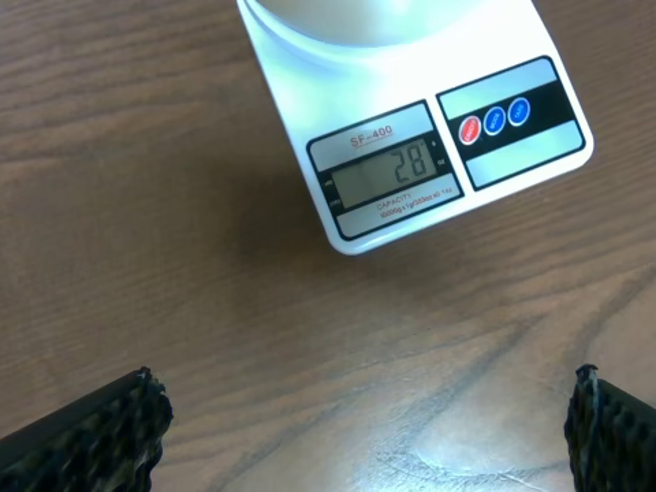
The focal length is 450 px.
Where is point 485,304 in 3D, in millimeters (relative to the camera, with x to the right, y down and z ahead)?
(83, 31, 226)

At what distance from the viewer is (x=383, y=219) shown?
223 mm

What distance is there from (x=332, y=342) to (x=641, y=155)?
0.203 metres

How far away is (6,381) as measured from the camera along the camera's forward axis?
23.2cm

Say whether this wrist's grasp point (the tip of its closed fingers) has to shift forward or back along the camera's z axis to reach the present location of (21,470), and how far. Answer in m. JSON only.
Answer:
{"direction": "back", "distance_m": 0.030}

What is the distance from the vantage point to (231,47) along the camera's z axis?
0.259 m

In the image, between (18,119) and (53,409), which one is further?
(18,119)

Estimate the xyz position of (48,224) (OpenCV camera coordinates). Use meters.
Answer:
(-0.145, -0.011, 0.245)

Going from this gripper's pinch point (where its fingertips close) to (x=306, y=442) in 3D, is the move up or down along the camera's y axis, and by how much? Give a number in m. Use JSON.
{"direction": "down", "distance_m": 0.062}

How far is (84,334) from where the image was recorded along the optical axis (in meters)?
0.233

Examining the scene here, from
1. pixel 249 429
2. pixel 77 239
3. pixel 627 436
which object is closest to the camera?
pixel 627 436

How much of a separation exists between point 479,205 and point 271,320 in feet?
0.401

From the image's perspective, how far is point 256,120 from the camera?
9.82 inches

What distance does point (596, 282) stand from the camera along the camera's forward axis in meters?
0.225

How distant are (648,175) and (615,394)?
20.9 centimetres

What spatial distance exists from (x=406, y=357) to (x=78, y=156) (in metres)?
0.205

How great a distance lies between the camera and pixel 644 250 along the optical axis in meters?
0.227

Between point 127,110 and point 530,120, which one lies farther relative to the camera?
point 127,110

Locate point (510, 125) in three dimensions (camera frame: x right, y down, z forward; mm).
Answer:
(97, -64, 228)

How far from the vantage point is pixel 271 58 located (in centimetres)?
23.2

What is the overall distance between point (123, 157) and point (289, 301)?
11.9 cm

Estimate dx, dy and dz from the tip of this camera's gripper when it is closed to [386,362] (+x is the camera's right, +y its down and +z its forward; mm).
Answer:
(22, 25, 128)

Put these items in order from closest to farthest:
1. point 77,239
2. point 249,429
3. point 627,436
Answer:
1. point 627,436
2. point 249,429
3. point 77,239

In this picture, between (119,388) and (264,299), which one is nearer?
(119,388)

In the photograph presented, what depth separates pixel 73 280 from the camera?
238mm

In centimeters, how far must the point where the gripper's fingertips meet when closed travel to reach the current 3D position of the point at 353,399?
13.3

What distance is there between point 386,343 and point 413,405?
0.109 ft
